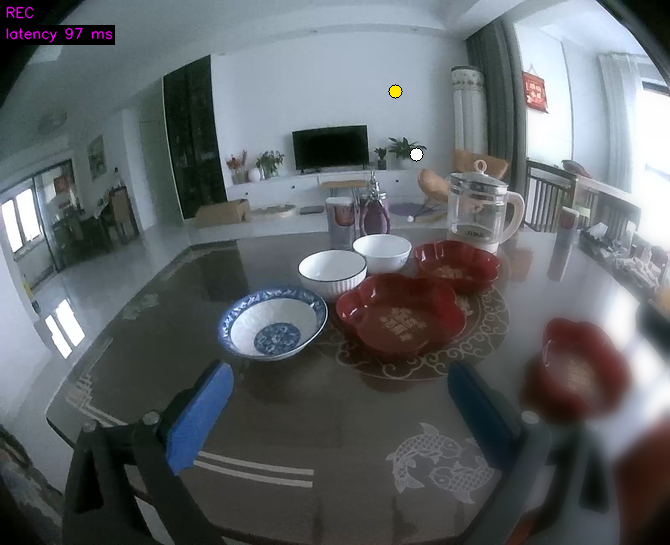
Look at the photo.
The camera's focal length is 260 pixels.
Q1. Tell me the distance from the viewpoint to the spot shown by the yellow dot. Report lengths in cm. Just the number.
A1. 232.3

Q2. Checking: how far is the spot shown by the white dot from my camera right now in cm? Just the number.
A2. 266.8

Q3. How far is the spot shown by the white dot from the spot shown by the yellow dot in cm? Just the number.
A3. 83.9

